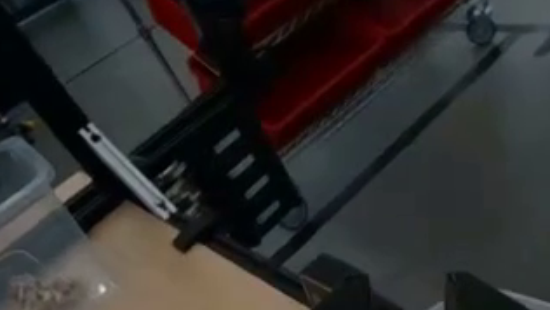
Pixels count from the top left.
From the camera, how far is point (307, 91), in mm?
1956 millimetres
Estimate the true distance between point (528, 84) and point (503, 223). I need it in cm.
72.3 centimetres
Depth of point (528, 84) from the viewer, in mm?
1995 millimetres
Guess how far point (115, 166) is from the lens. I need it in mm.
697 millimetres
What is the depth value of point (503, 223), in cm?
151.0 centimetres
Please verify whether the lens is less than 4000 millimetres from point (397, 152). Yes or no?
Yes
